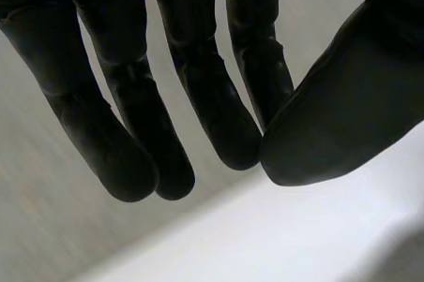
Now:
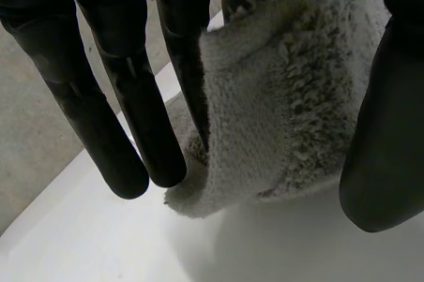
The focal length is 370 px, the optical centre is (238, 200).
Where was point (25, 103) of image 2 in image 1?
[25, 234]
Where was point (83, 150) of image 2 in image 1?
out of view
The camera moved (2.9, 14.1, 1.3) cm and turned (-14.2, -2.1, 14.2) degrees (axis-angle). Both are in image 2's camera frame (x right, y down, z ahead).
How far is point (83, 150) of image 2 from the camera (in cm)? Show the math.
Match in image 1: out of view, so can't triangulate
Estimated depth: about 62.0 cm
